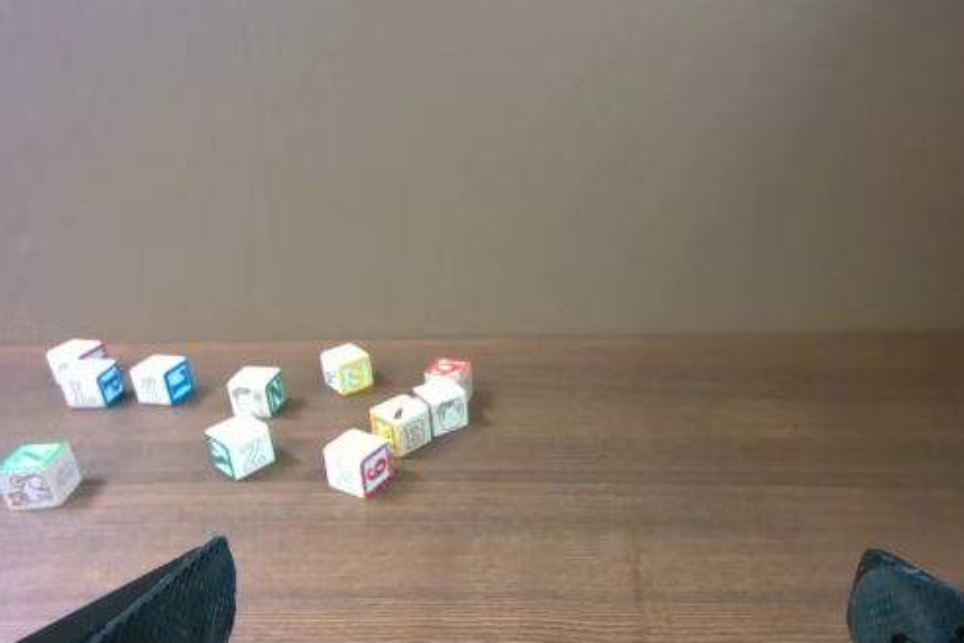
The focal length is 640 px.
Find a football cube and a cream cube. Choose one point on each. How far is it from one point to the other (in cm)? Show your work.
Football cube: pixel (40, 474), depth ≈ 39.3 cm
Cream cube: pixel (241, 445), depth ≈ 42.4 cm
Difference across the image ≈ 11.2 cm
Depth difference = 42.4 - 39.3 = 3.1 cm
Total distance = sqrt(difference across the image^2 + depth difference^2) = sqrt(11.2^2 + 3.1^2) = 11.6 cm
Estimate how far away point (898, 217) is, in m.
0.604
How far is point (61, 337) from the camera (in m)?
0.631
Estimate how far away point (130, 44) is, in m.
0.522
